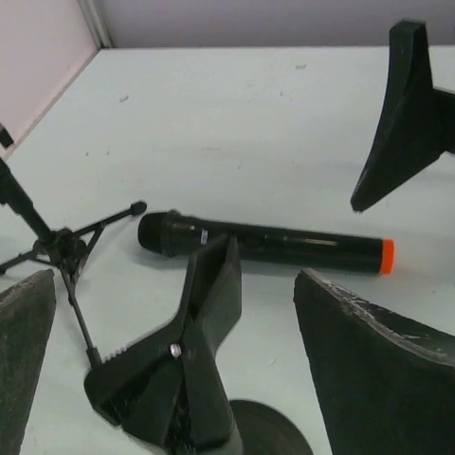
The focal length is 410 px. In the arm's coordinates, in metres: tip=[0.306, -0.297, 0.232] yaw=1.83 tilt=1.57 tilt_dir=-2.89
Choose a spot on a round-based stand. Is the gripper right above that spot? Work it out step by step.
Round-based stand: pixel (272, 436)
Where the gripper would land: (244, 428)
Offset right in the picture ≈ 0.020 m
Offset up in the picture ≈ -0.006 m
Picture right, in the arm's axes = (cos(yaw), sin(yaw)) = (cos(1.83), sin(1.83)) = (-0.256, 0.967)
Picture up, in the arm's axes = (-sin(yaw), cos(yaw)) = (-0.967, -0.256)
Move = offset right * picture right + offset up * picture up = 0.020 * (-0.256, 0.967) + (-0.006) * (-0.967, -0.256) = (0.001, 0.021) m
New position = tip + move = (0.306, -0.297) + (0.001, 0.021) = (0.307, -0.276) m
Distance to move = sqrt(0.001^2 + 0.021^2) = 0.021 m
Lined up (within 0.02 m)? 0.021 >= 0.02, so no
